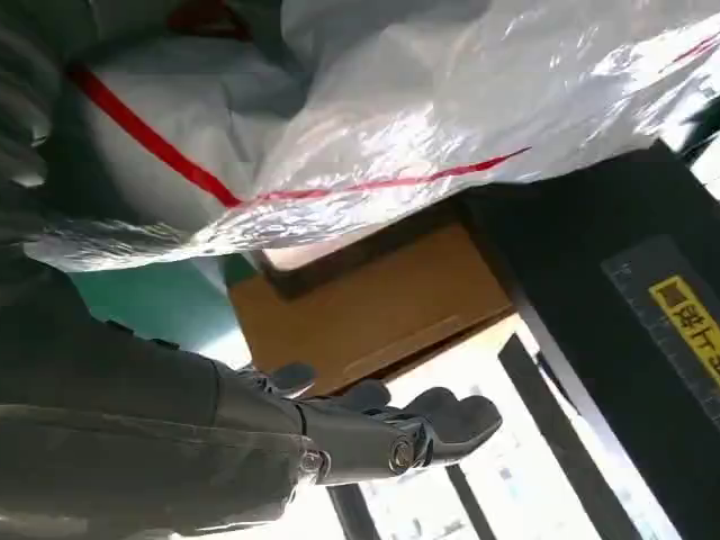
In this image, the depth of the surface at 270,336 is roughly 14.5 in.
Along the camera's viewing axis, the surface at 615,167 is 13.0 in out.
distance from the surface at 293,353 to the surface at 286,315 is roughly 1.2 in
